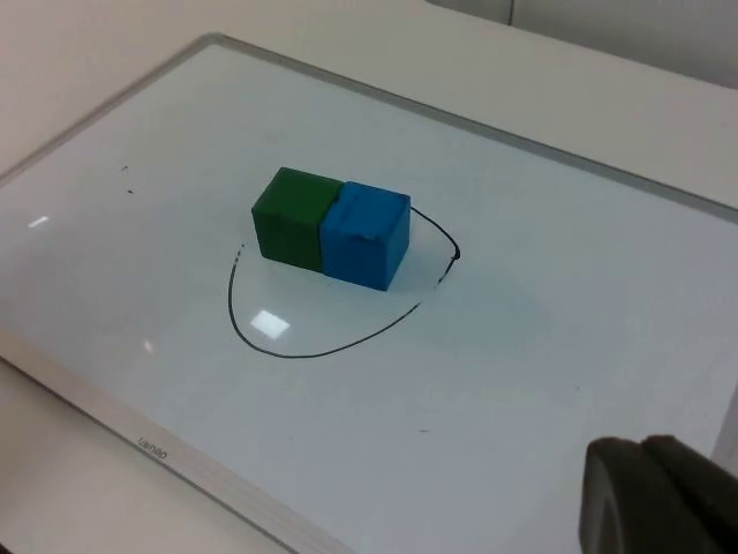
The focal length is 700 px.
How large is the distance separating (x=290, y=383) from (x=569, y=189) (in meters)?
0.284

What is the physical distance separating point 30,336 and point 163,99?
284 mm

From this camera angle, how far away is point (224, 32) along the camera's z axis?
0.749m

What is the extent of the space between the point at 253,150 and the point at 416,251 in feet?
0.608

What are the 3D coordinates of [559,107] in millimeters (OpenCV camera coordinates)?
(178, -175, 653)

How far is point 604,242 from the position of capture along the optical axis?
53.2cm

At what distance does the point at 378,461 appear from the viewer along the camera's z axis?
0.413 metres

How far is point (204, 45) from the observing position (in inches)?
28.74

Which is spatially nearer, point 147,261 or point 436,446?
point 436,446

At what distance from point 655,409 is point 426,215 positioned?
22.2cm

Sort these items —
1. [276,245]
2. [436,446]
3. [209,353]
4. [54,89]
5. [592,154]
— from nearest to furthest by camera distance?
1. [436,446]
2. [209,353]
3. [276,245]
4. [592,154]
5. [54,89]

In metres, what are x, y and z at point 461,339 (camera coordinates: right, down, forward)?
(0.064, 0.029, 0.472)

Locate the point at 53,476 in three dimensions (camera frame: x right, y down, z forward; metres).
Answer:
(-0.183, 0.105, 0.414)

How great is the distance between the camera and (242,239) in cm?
54.0

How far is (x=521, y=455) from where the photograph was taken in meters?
0.415

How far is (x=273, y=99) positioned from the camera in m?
0.664

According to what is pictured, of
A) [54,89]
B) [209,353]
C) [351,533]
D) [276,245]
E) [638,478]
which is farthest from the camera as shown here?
[54,89]

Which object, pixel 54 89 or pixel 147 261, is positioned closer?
pixel 147 261

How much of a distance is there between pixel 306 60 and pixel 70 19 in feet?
0.897

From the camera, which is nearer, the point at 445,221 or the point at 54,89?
the point at 445,221

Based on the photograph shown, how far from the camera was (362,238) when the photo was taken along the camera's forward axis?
18.26 inches

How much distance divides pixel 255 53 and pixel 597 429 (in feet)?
1.663

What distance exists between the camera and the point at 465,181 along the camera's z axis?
1.909ft
